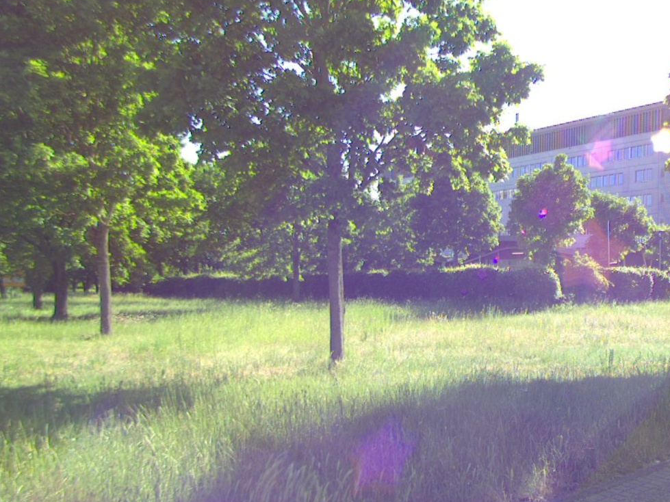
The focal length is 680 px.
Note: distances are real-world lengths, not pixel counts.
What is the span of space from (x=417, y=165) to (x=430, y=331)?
6.13 meters

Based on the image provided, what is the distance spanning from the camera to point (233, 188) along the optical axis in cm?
1282

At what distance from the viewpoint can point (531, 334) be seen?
1736 cm

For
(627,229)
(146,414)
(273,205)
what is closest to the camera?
(146,414)

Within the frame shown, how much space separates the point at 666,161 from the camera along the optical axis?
44.0 ft

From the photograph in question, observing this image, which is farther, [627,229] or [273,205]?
[627,229]

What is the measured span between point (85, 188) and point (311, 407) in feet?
42.1

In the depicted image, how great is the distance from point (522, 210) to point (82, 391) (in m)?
29.8

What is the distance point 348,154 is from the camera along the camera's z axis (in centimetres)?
981

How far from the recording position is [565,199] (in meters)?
33.7

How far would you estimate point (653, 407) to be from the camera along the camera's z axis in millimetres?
6141

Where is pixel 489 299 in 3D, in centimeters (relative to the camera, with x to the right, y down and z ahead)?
(771, 228, 3298)

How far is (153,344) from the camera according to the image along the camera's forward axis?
14345 millimetres

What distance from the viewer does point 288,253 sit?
36.8m

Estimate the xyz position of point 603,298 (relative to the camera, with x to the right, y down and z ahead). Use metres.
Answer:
(13.47, 2.26, 32.53)

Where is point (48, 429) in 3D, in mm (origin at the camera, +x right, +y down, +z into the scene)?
(-2430, 1489, 6209)

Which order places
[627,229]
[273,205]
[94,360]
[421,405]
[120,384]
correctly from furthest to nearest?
[627,229] > [94,360] > [273,205] > [120,384] > [421,405]

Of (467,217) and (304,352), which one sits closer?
(304,352)

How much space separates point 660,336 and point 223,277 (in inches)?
1749

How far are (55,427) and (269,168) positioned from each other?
730 cm

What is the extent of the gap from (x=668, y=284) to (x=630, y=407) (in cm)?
3432

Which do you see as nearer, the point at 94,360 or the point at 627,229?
the point at 94,360

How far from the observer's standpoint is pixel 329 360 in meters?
11.1
